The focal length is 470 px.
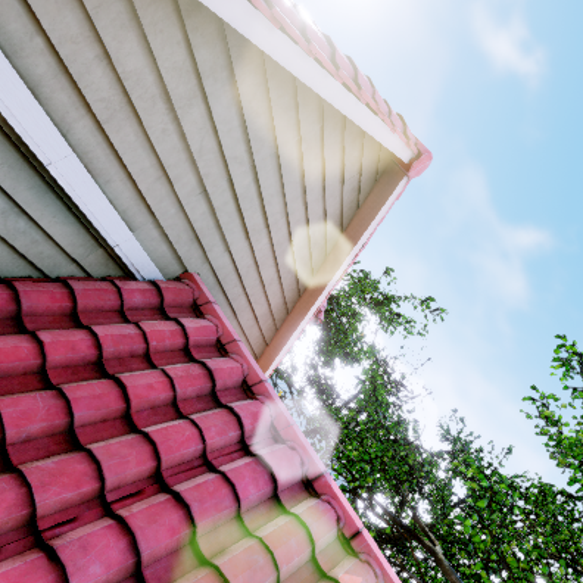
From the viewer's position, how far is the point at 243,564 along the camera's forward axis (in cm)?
304

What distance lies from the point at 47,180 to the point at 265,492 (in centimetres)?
277

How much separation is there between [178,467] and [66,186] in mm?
2147

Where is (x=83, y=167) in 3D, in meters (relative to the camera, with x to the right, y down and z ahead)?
(-1.42, -0.84, 3.37)

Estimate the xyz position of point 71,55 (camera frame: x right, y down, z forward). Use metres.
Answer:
(-1.25, -1.33, 2.86)

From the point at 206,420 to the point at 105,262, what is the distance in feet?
5.55

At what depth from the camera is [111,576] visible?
8.56 ft

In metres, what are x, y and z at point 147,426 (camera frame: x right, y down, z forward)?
(-1.08, 1.02, 3.50)

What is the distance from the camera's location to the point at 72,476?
9.40 feet

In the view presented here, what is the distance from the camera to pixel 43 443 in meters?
3.01

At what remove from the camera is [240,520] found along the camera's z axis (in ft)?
11.1

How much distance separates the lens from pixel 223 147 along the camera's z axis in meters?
4.03

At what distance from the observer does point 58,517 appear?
8.94 feet

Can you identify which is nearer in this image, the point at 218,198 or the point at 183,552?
the point at 183,552

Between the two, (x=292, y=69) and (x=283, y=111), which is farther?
(x=283, y=111)

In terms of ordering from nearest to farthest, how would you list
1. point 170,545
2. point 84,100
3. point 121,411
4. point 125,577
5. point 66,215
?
1. point 125,577
2. point 170,545
3. point 84,100
4. point 121,411
5. point 66,215

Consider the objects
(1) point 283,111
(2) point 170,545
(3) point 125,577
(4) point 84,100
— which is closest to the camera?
(3) point 125,577

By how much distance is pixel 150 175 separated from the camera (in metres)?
3.83

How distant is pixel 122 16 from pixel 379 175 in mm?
3541

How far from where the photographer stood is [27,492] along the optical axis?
2.68 meters

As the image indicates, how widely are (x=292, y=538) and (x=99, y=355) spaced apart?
204 cm

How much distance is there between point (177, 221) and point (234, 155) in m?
0.80

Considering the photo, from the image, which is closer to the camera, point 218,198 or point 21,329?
point 21,329
